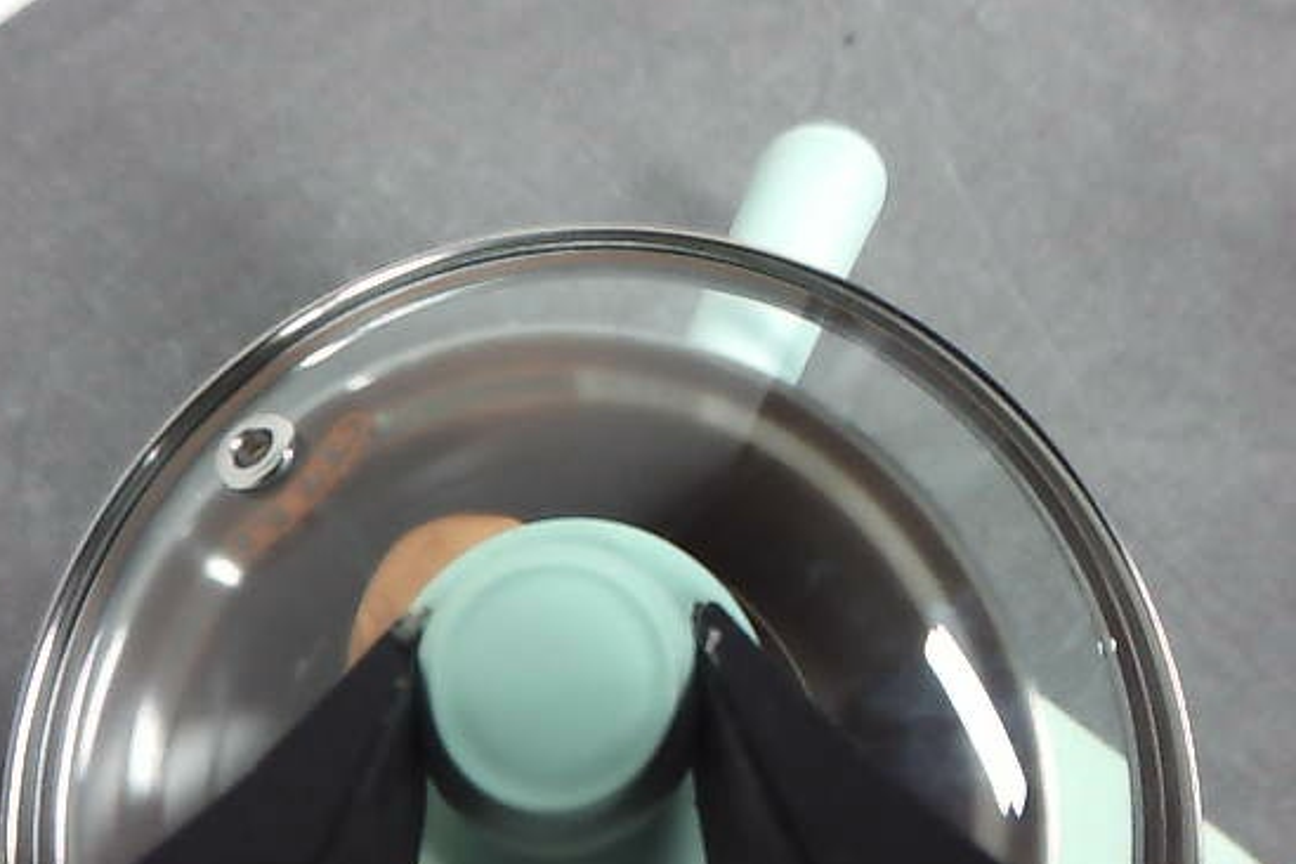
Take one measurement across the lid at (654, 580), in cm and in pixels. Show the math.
True size ~ 15.1 cm
Opposite edges: (68, 578), (1137, 582)
Apparent size = sqrt((1137 - 68)**2 + (582 - 578)**2) = 1069 px
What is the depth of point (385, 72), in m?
0.436
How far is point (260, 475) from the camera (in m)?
0.167
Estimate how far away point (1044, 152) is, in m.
0.391
